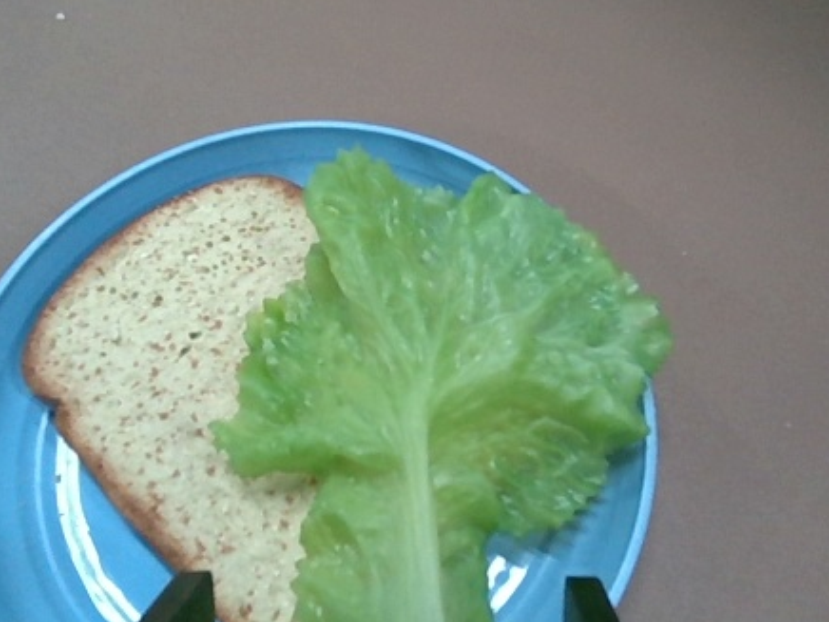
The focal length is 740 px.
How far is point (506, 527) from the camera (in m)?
0.197
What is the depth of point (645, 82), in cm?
30.0
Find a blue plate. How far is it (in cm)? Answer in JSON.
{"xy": [46, 575], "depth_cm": 19.2}
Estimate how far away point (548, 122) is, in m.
0.288
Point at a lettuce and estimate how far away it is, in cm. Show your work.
Position in the image: (457, 362)
Opposite edges: (239, 390), (548, 528)
Size in the image = √((548 - 239)² + (528 - 390)²) = 338 px
Real size ≈ 9.1 cm
Distance from the camera = focal length × real size / size in the image = 740 × 9.1 / 338 = 19.9 cm
